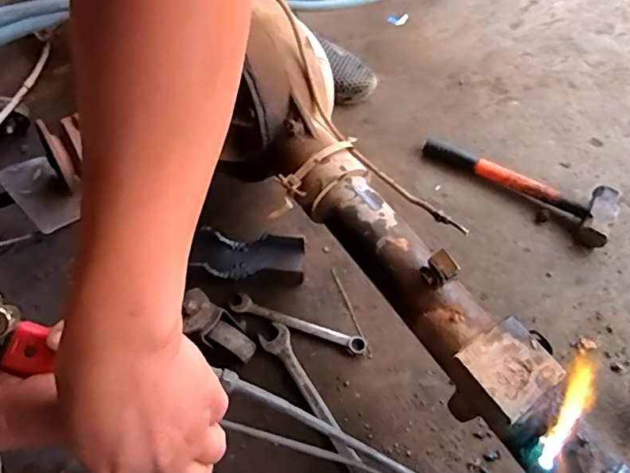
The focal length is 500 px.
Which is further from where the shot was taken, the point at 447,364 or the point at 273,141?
the point at 273,141

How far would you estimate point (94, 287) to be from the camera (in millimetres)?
270

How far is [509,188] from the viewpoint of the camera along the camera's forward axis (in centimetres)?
81.6

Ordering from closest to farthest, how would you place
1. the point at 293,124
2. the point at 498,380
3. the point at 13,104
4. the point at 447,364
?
the point at 498,380
the point at 447,364
the point at 293,124
the point at 13,104

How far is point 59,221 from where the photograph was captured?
0.653 m

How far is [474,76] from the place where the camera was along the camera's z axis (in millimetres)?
941

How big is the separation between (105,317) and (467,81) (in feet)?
2.790

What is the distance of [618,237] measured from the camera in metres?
0.773

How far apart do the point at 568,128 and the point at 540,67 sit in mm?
148

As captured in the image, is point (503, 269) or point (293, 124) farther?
point (503, 269)

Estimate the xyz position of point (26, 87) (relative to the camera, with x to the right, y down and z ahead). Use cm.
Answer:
(-49.0, -25.3, 87.6)

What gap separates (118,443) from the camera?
0.298 metres

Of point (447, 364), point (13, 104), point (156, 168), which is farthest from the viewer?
point (13, 104)

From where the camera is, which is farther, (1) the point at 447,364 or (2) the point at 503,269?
(2) the point at 503,269

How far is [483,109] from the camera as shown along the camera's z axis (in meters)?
0.909

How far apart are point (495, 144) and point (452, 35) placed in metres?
0.290

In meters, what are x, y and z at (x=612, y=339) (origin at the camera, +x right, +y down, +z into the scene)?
(0.416, 0.143, 0.689)

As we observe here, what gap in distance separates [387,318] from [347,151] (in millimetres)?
250

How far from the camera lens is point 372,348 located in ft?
2.309

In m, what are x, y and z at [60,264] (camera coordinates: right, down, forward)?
(-0.393, 0.043, 0.794)

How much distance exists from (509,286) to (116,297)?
0.613 meters

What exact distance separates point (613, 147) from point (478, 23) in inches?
14.73

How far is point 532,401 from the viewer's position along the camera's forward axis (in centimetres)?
47.0
